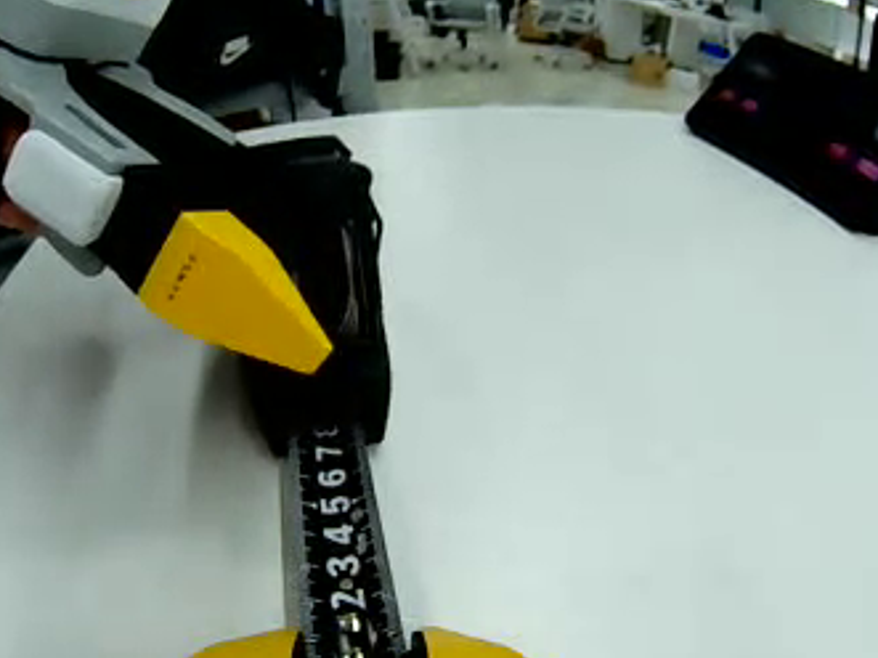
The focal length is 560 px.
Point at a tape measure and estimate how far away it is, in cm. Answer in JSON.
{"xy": [332, 526], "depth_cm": 14.4}
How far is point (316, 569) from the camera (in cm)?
12.7
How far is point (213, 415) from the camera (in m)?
0.207
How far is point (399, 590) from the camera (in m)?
0.146
